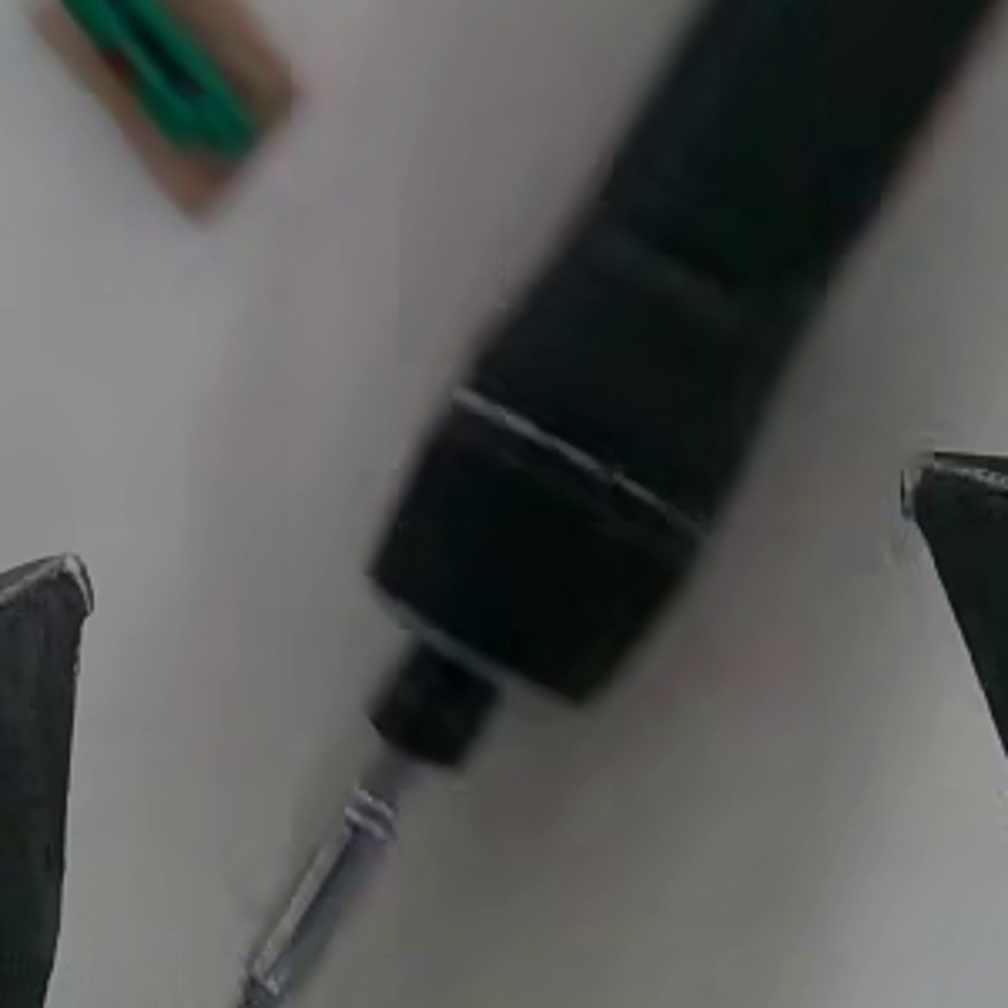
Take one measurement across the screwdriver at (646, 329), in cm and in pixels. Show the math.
Actual span ≈ 3.1 cm
Opposite edges: (546, 271), (765, 399)
Apparent span = √((765 - 546)² + (399 - 271)²) = 254 px
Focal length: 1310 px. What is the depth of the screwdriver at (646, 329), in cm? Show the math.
Distance = focal length × actual span / apparent span = 1310 × 3.1 / 254 = 16.0 cm
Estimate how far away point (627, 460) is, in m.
0.154
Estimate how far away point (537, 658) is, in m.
0.158
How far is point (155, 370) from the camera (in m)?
0.200
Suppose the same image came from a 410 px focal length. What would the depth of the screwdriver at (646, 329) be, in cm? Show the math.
Distance = focal length × actual span / apparent span = 410 × 3.1 / 254 = 5.0 cm
